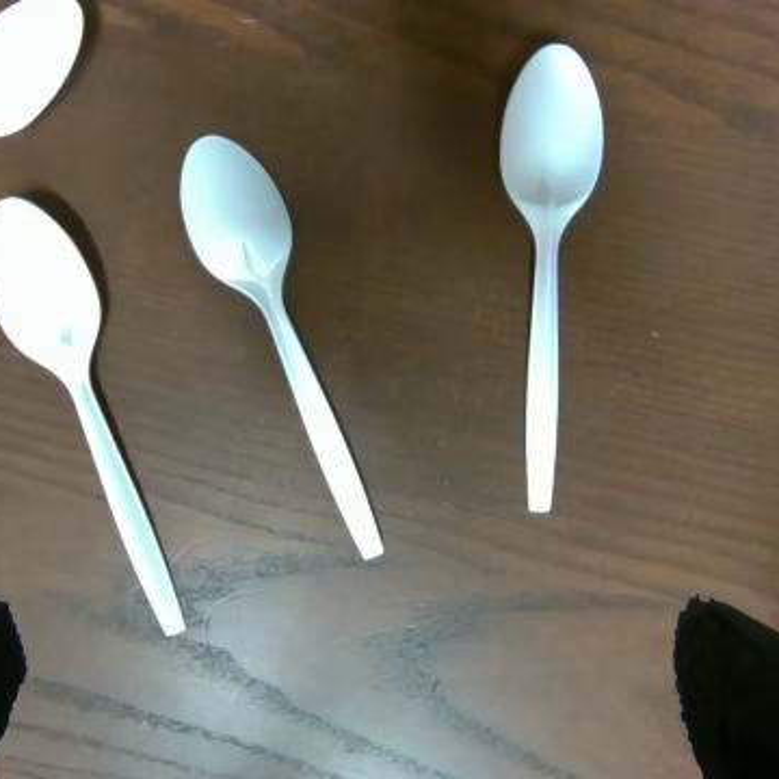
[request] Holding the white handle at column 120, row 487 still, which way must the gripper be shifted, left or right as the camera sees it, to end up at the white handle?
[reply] Left.
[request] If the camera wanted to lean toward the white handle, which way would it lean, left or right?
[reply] Left.
